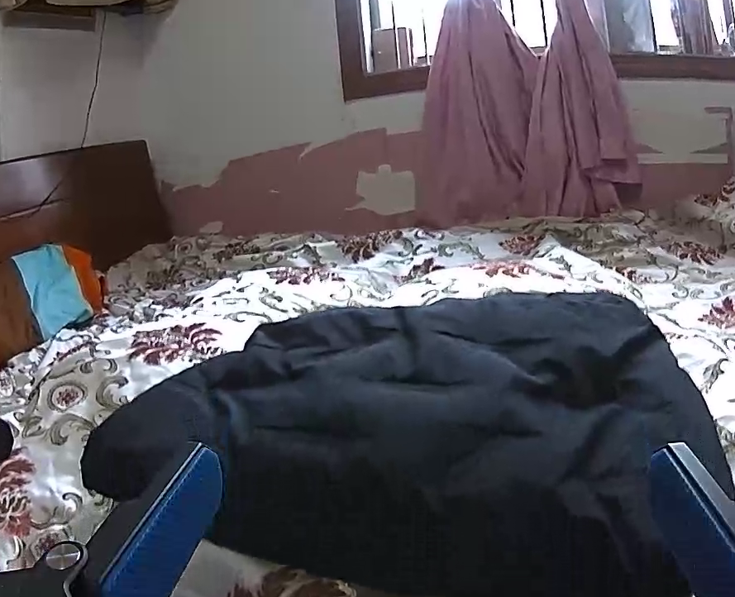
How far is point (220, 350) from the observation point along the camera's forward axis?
749mm

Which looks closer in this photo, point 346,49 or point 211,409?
point 211,409

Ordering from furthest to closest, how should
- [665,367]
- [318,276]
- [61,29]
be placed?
1. [61,29]
2. [318,276]
3. [665,367]

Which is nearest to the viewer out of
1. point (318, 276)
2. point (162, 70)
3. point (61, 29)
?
point (318, 276)

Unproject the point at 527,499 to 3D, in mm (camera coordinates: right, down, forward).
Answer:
(94, 121, 275)

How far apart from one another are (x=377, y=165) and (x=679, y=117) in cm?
100.5

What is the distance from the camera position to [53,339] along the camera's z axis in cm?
110.6

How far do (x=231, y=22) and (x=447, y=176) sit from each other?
1.039 meters

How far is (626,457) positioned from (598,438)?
0.082ft

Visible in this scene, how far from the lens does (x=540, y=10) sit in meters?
1.365

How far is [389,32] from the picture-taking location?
1571mm

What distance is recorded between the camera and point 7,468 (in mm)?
489

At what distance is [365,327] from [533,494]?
23.6 centimetres

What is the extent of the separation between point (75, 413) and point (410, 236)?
0.982 meters

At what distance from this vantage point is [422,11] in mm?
1516

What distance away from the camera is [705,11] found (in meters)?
1.156

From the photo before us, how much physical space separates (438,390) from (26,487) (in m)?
0.500

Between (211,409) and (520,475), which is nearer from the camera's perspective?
(520,475)

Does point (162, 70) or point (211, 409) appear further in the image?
point (162, 70)

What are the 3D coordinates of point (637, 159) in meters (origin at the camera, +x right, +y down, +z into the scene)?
(0.804, -0.425, 1.332)

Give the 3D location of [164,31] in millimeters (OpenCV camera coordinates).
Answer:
(-871, -1097, 1773)

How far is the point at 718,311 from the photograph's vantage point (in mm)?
769

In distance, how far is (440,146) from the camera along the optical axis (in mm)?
1538
